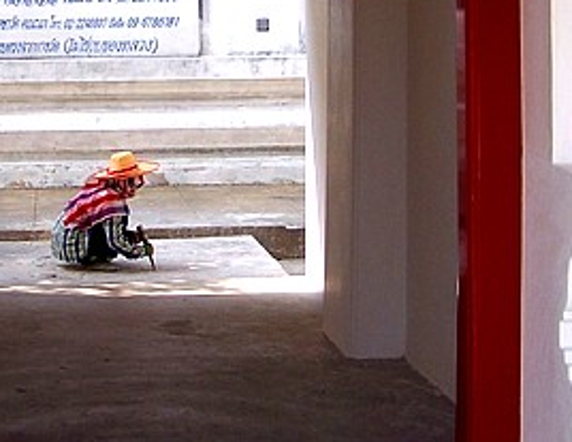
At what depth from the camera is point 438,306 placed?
491 centimetres

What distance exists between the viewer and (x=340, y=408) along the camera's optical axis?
4.47 m

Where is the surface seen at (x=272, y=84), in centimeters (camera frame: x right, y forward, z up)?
(-17, 1804, 165)

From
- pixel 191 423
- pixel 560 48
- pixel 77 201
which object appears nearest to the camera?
pixel 560 48

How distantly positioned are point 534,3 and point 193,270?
5.94 meters

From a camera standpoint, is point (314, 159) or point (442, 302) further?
point (314, 159)

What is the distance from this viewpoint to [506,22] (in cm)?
259

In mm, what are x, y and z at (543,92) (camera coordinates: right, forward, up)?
(423, 2484, 212)

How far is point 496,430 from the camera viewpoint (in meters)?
2.66

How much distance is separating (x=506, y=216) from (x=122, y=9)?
16378 millimetres

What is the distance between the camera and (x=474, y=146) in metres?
2.60

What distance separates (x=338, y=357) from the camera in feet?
17.4

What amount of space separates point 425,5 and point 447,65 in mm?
369

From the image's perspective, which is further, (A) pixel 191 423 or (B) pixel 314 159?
(B) pixel 314 159

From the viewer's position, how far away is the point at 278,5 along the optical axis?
1821cm

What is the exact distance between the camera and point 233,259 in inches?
351

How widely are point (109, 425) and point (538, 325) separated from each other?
1.90 m

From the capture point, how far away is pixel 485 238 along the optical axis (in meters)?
2.61

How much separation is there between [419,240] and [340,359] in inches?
19.8

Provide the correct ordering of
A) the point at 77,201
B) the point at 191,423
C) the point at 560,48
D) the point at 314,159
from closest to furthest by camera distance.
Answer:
the point at 560,48, the point at 191,423, the point at 314,159, the point at 77,201

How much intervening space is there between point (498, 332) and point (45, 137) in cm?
1458

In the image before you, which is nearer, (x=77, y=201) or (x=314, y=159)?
(x=314, y=159)

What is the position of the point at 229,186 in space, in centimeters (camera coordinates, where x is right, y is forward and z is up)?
(-60, 1578, 36)
